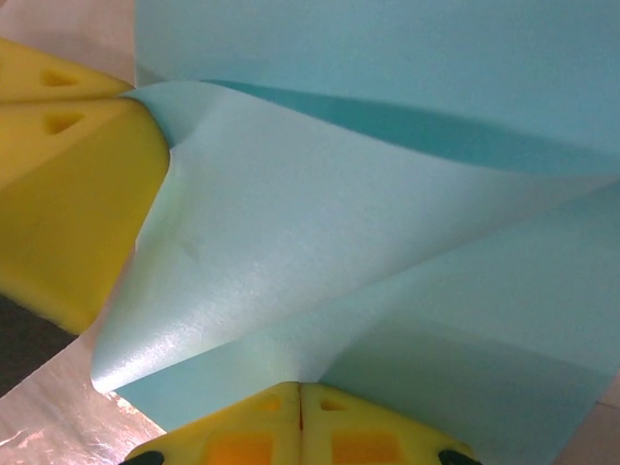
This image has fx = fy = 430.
Is the spot at pixel (386, 438) nearer the camera than the spot at pixel (236, 374) is? Write 1 for yes and 0 for no. -> 1
Depth difference? the spot at pixel (181, 364) vs. the spot at pixel (464, 444). -> Around 4.0 cm.
Need the closer of the spot at pixel (66, 447) and the spot at pixel (427, 172) to the camera. -> The spot at pixel (427, 172).
